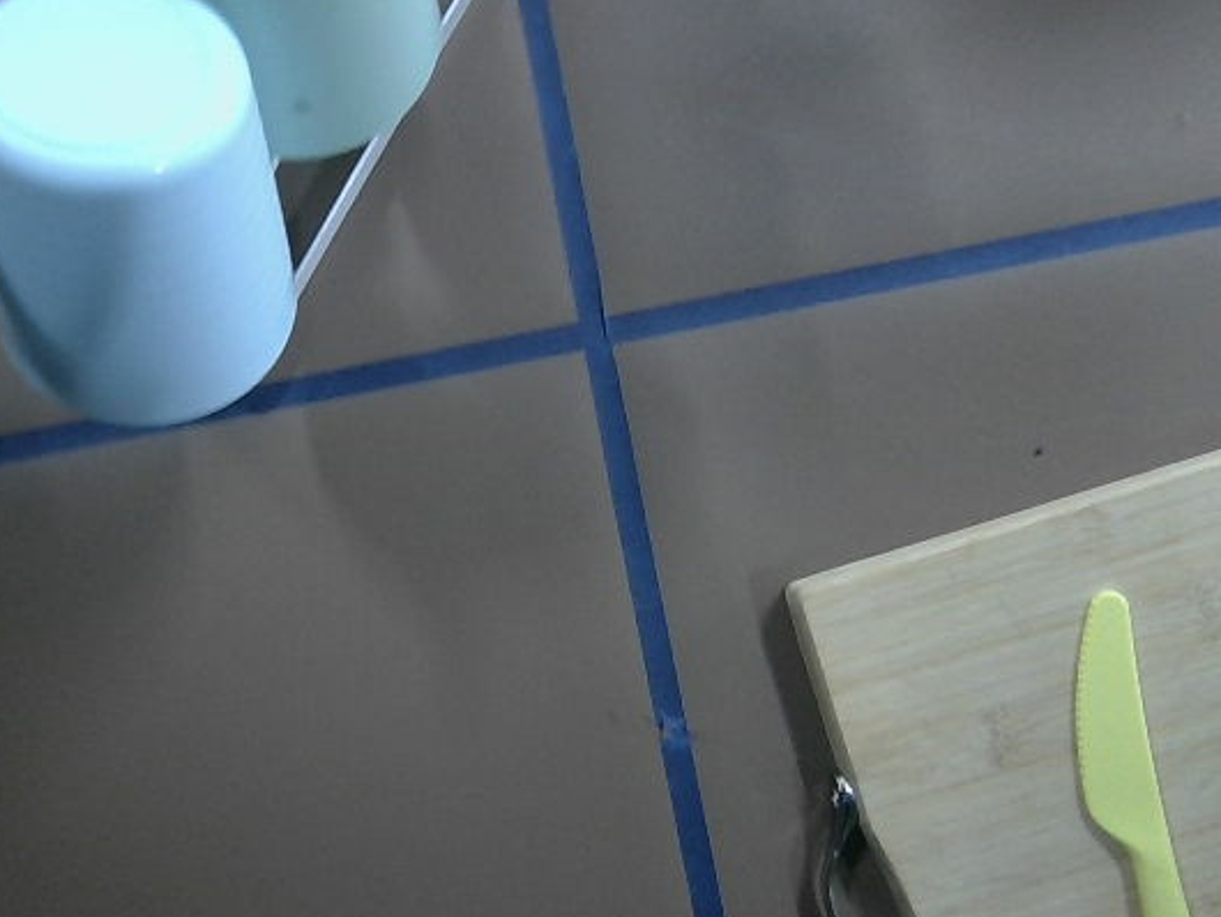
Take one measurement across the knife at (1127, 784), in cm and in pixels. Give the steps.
True size ≈ 2.4 cm
Endpoints: (1082, 795), (1154, 779)
Size in the image = √((1154 − 1082)² + (795 − 779)²) = 74 px
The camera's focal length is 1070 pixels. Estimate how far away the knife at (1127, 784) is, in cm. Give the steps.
Depth = focal length × true size / size in the image = 1070 × 2.4 / 74 = 34.7 cm
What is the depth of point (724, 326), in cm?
36.1
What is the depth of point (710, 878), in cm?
35.5
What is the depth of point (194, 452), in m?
0.36
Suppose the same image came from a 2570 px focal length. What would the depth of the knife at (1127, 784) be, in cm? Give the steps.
Depth = focal length × true size / size in the image = 2570 × 2.4 / 74 = 83.4 cm
